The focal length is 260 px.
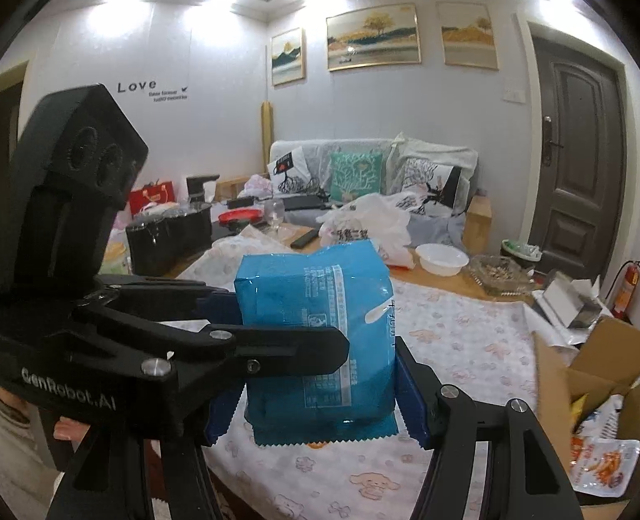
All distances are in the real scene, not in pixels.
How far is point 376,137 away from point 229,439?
78.39 inches

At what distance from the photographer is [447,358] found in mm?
333

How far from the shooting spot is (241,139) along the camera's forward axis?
82.73 inches

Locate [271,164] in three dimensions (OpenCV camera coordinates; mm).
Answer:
(-435, -875, 2189)

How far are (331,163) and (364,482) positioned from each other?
1.93 m

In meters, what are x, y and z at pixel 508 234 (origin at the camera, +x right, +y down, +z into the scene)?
(1.329, -0.197, 1.449)

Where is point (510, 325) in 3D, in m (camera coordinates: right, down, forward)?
(0.372, 0.121, 0.385)

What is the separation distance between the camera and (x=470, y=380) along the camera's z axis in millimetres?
287

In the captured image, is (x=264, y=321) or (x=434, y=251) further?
(x=434, y=251)

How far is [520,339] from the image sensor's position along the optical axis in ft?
1.14

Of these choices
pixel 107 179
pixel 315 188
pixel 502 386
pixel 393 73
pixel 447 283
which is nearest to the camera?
pixel 107 179

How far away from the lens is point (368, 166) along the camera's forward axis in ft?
5.49

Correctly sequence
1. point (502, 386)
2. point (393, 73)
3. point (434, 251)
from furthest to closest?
point (393, 73) → point (434, 251) → point (502, 386)

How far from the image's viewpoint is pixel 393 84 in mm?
1524

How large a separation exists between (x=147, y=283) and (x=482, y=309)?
0.54 m

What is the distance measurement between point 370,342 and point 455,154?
1.73m

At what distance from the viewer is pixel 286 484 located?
6.94 inches

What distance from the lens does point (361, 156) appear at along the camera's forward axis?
168.8cm

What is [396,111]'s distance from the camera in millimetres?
1601

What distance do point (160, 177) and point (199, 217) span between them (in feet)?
4.48

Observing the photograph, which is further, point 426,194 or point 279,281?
point 426,194

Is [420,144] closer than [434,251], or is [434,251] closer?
[434,251]

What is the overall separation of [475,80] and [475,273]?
1572mm
